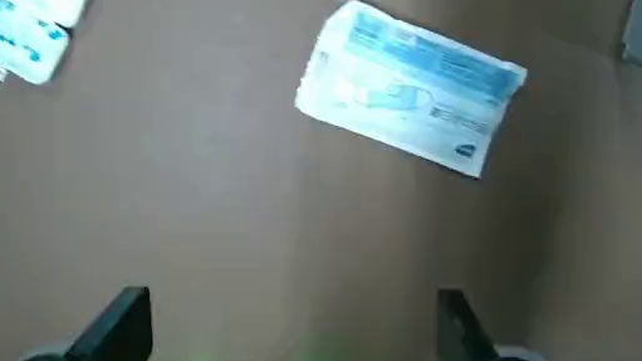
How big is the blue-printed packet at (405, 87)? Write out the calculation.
Actual size ≈ 23.9 cm
Opposite edges: (314, 50), (498, 125)
Size in pixels = √((498 − 314)² + (125 − 50)²) = 199 px
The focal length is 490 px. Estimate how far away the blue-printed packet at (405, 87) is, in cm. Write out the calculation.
Depth = focal length × actual size / size in pixels = 490 × 23.9 / 199 = 58.8 cm
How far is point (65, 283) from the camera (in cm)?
68.2
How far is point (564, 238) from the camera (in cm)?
63.6
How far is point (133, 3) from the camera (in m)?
0.570
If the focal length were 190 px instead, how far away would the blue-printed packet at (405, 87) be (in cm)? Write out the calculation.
Depth = focal length × actual size / size in pixels = 190 × 23.9 / 199 = 22.8 cm
